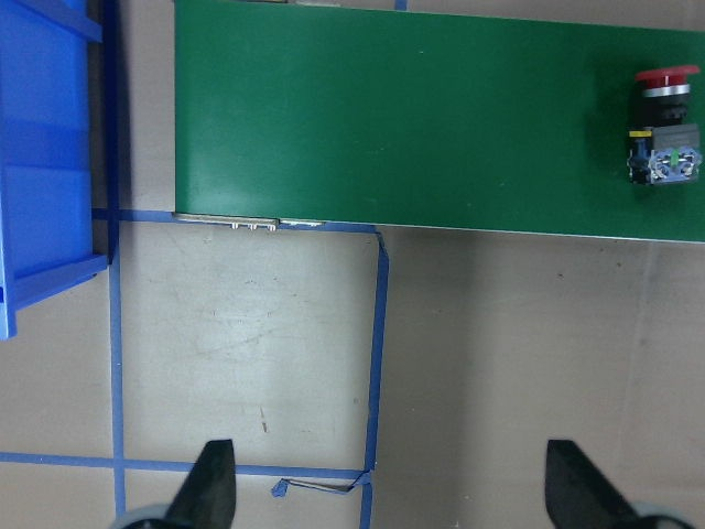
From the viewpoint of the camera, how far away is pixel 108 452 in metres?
0.489

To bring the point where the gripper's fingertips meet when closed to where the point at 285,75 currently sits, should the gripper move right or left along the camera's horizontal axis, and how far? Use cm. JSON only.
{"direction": "left", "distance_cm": 6.2}

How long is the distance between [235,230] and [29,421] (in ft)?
0.893

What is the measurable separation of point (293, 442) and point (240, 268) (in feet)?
0.574

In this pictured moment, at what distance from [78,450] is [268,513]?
0.629 feet

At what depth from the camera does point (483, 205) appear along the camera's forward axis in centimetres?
38.2

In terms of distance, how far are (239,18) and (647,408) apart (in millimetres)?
492

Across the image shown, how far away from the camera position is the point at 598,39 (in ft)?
1.193

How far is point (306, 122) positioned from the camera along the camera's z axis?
1.218ft

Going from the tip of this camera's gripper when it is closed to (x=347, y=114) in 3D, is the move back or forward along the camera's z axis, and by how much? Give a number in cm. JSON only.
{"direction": "forward", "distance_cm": 21.1}

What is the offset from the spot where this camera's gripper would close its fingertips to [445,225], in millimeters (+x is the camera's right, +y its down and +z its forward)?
(55, -88, 223)

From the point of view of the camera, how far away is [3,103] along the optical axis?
1.052 feet

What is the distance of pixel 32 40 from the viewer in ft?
1.134

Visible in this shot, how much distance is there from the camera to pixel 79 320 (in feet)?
1.530

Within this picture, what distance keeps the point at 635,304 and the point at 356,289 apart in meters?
0.257

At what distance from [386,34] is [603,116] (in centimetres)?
16.9

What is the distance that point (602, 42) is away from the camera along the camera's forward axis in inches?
14.34

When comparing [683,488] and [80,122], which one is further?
[683,488]

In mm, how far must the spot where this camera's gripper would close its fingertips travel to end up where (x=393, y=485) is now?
373

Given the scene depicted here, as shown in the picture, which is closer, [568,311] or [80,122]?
[80,122]

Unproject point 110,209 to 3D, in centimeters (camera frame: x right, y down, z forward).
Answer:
(-21.5, -5.0, 44.9)

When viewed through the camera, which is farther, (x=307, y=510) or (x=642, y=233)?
(x=307, y=510)

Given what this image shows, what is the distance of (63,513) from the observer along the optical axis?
0.500 m

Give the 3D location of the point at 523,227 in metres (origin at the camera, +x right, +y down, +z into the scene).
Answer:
(0.127, -0.029, 0.384)

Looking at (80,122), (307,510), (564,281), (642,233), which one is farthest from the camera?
(307,510)

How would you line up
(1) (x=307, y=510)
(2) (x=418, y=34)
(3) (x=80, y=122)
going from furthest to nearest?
(1) (x=307, y=510) > (3) (x=80, y=122) > (2) (x=418, y=34)

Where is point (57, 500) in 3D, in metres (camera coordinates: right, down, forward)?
(-0.291, 0.229, 0.497)
